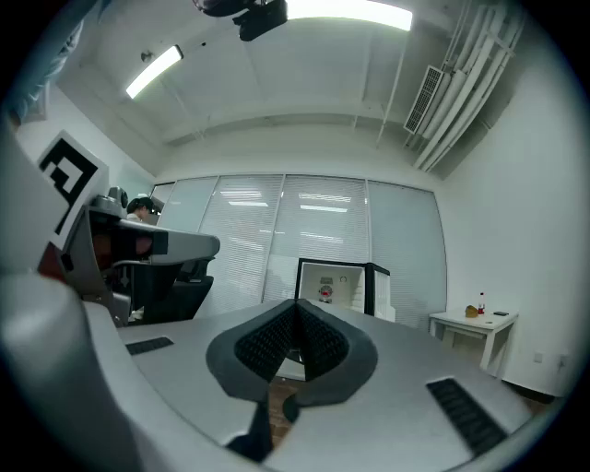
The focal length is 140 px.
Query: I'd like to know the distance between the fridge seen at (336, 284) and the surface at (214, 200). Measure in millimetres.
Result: approximately 1935 millimetres
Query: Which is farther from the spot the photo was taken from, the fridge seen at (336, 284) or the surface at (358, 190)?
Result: the surface at (358, 190)
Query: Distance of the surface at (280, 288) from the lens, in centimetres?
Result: approximately 138.1 centimetres
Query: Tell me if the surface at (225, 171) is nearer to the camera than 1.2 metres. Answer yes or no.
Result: no
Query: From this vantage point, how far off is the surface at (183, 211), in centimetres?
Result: approximately 188.0 centimetres
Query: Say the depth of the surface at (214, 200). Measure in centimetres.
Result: approximately 185.0 centimetres
